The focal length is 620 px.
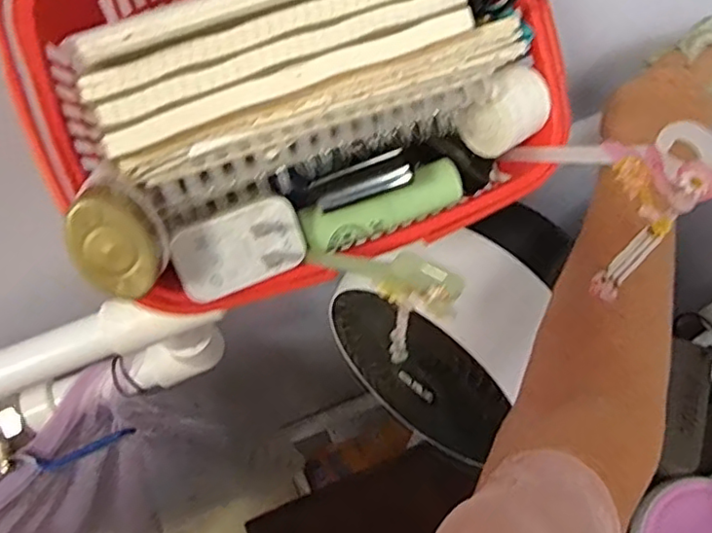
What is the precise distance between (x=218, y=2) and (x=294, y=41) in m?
0.030

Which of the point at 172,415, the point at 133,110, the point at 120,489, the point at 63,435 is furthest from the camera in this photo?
the point at 120,489

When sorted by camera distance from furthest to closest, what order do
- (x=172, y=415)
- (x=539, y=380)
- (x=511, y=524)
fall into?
(x=172, y=415), (x=539, y=380), (x=511, y=524)

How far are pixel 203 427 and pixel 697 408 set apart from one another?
0.518 m

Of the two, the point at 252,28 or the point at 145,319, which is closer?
the point at 252,28

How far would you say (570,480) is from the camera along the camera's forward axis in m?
0.270

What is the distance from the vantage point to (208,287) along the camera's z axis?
24.3 cm

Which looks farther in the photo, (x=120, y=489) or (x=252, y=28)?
(x=120, y=489)

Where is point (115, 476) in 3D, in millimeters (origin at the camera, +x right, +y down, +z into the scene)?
(-248, 217, 658)

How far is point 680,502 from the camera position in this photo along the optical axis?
1.927 feet

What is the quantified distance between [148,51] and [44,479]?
0.477 metres

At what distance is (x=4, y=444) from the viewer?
0.519m

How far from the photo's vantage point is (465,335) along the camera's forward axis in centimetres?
47.7

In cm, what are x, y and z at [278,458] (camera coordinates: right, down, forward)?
(-12.7, 31.7, 103.3)

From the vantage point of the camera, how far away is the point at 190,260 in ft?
0.783

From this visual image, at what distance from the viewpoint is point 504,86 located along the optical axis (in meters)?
0.265

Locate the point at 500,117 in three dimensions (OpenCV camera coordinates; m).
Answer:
(0.063, -0.066, 0.269)

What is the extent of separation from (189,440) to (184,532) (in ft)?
2.666

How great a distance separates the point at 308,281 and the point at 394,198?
5.2cm

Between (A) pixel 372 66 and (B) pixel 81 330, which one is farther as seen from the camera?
(B) pixel 81 330

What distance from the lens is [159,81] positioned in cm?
22.6

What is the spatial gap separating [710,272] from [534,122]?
598 millimetres

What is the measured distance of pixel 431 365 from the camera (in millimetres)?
623
